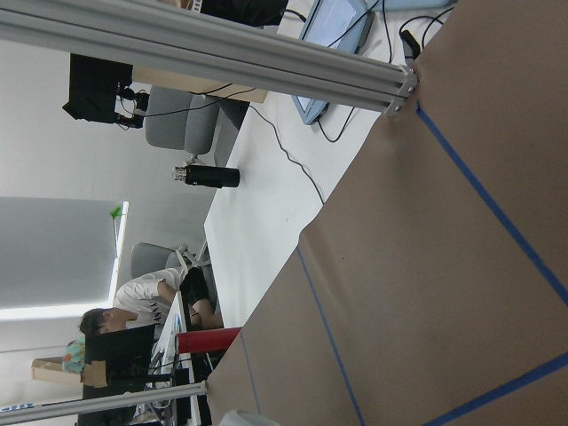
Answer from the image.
greater camera distance (the point at (336, 203), the point at (246, 130)) - the point at (246, 130)
range to the point at (296, 223) - 42.6 inches
the point at (516, 390) depth - 17.1 inches
distance from camera to the point at (122, 17) - 15.7 inches
the point at (448, 44) distance from viewpoint - 20.7 inches
